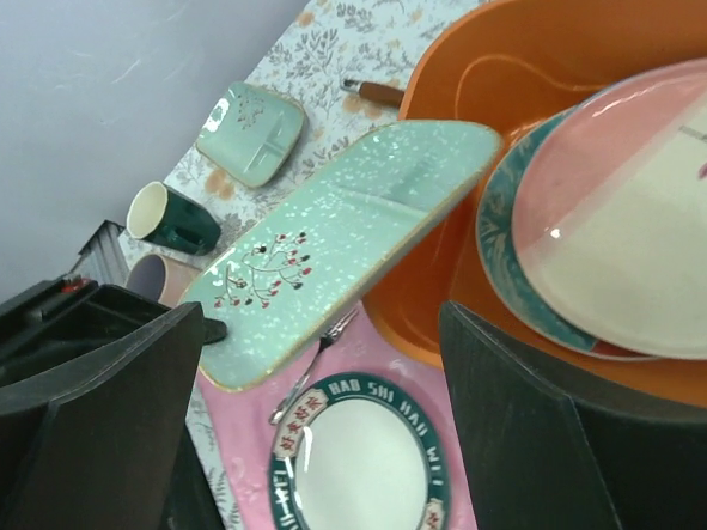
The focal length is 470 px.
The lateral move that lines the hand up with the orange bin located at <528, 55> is 6.6 inches right.
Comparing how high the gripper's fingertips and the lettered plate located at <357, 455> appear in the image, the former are higher.
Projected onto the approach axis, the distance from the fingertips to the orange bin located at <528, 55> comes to 11.4 inches.
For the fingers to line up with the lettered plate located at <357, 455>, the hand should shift 1.3 inches right.
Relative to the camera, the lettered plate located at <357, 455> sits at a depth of 18.3 inches.
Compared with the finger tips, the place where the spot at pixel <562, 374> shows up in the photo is lower.
